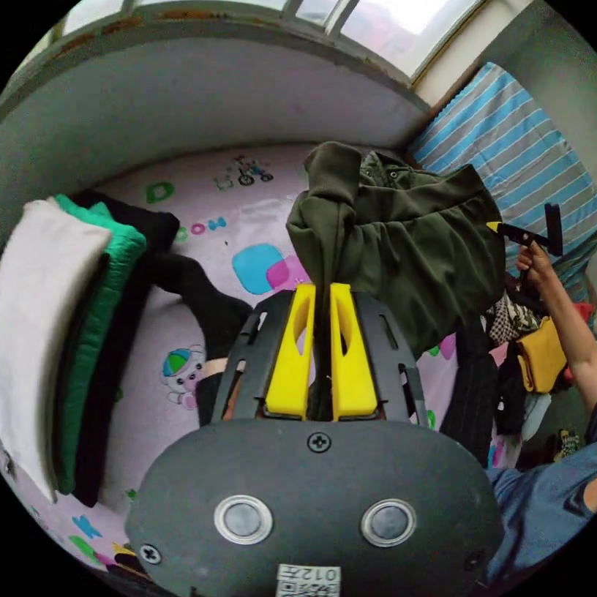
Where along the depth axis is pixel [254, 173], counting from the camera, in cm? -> 65.0 centimetres
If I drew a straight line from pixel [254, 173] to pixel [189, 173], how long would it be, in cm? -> 23.2 centimetres
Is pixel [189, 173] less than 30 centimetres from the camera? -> no
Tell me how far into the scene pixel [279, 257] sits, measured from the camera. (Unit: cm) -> 56.8 centimetres
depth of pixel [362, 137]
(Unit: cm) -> 89.5 centimetres
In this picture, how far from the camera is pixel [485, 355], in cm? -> 56.4 centimetres
